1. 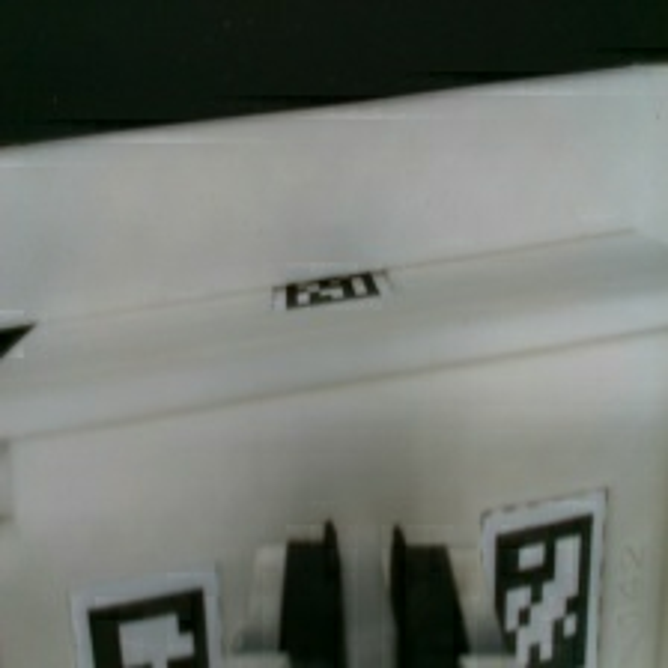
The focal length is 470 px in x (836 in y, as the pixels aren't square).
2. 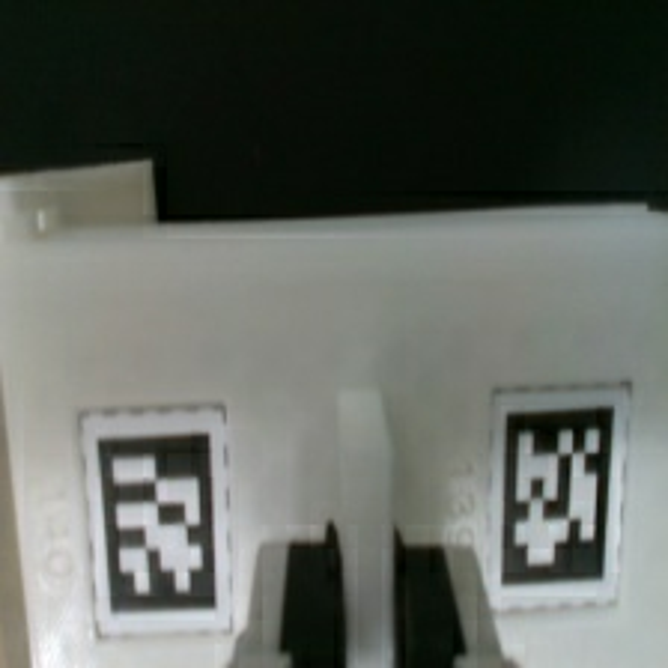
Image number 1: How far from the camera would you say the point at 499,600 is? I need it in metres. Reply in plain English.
Judging by eye, the point at 499,600 is 0.081 m from the camera.
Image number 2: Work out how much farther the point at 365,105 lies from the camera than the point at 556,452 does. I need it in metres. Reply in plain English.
The point at 365,105 sits deeper in the scene than the point at 556,452, by 0.042 m.
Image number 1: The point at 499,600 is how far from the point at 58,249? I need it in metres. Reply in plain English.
The distance separating the point at 58,249 and the point at 499,600 is roughly 0.093 m.
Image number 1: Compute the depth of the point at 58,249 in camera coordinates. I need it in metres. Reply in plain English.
The point at 58,249 has a depth from the camera of 0.096 m.
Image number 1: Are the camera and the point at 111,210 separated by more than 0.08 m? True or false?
True.
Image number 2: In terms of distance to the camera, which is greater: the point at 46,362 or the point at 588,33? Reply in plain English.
Out of the point at 46,362 and the point at 588,33, the one further from the camera is the point at 588,33.
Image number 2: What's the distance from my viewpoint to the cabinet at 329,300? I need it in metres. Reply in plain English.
Measured from the camera, the cabinet at 329,300 is 0.086 m away.
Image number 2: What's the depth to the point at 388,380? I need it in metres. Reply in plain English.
The point at 388,380 lies at roughly 0.087 m from the camera.
